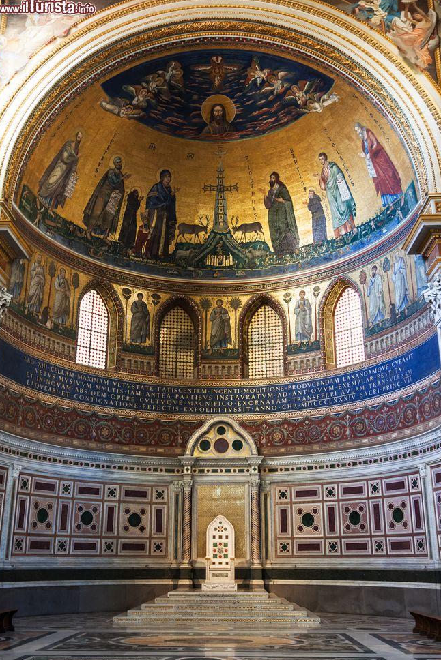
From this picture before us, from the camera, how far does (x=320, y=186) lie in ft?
88.1

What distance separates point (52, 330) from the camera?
24175mm

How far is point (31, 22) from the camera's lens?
885 inches

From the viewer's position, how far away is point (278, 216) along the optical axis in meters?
27.9

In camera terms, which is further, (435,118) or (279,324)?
(279,324)

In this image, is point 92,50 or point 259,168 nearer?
point 92,50

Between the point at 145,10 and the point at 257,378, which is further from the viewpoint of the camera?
the point at 257,378

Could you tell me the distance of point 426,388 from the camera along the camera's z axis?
69.7 ft

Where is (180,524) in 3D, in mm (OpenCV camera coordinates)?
(-1491, 7280, 25189)

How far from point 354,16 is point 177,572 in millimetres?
20434

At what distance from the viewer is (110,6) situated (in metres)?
22.8

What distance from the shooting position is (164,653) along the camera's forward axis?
43.7 feet

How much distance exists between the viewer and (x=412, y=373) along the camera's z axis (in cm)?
2209

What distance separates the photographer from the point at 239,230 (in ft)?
93.2

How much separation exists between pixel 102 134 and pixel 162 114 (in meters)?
2.48

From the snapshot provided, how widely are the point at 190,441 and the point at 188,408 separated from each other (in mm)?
1446

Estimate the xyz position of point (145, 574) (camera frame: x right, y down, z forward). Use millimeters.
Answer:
(-2693, 8818, 24296)

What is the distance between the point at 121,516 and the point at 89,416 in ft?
12.5

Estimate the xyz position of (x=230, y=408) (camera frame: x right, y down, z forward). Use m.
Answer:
(0.39, 3.11, 26.82)

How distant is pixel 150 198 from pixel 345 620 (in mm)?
17223

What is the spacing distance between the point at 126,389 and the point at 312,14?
14959mm
